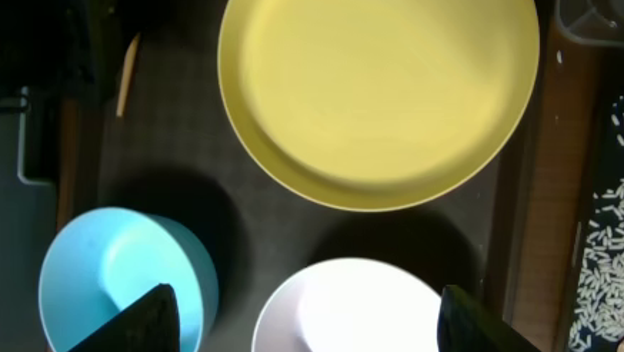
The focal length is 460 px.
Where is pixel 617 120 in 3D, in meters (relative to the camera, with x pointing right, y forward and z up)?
(0.166, 0.253, 0.030)

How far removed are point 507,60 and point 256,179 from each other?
0.548 ft

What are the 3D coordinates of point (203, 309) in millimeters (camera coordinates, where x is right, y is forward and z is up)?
(-63, 271, -77)

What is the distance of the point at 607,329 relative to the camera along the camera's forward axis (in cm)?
25.9

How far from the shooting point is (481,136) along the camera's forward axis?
0.863ft

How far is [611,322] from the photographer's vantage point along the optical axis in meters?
0.258

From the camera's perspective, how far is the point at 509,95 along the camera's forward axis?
25.6 cm

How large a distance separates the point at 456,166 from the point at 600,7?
116 millimetres

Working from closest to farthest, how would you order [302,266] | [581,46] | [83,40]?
[83,40]
[581,46]
[302,266]

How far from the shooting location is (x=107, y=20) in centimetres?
23.2

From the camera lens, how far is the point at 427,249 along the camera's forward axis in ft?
0.921

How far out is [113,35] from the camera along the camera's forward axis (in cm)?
24.1

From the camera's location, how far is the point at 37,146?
13.06 inches

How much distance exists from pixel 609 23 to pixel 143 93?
29.2 centimetres

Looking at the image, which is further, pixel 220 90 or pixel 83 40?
pixel 220 90

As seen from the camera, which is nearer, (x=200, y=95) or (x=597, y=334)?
(x=597, y=334)

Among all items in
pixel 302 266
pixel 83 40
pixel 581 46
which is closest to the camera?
pixel 83 40

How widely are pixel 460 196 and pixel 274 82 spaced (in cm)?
13.5

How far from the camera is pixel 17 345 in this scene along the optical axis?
0.335 meters

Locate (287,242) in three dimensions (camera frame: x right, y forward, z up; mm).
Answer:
(-16, 302, -43)

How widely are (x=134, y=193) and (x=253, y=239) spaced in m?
0.095

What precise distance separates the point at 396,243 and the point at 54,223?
10.11 inches
